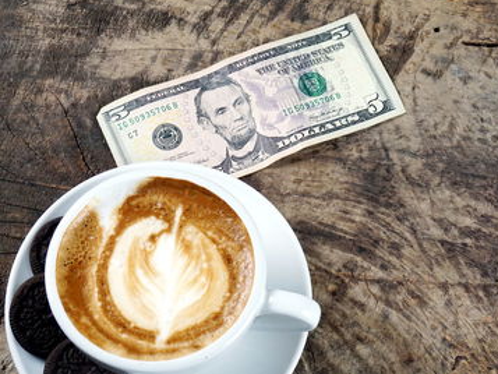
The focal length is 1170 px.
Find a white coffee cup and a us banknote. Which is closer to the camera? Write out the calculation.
White coffee cup: pixel (243, 323), depth ≈ 51.6 cm
Us banknote: pixel (257, 102), depth ≈ 66.6 cm
Depths: 51.6 < 66.6
Answer: white coffee cup
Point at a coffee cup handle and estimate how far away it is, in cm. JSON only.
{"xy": [289, 310], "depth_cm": 52.7}
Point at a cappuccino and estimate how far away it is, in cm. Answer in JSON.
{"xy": [155, 271], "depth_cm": 52.2}
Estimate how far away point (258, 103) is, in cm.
66.6
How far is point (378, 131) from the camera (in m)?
0.649
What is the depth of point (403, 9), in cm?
67.4
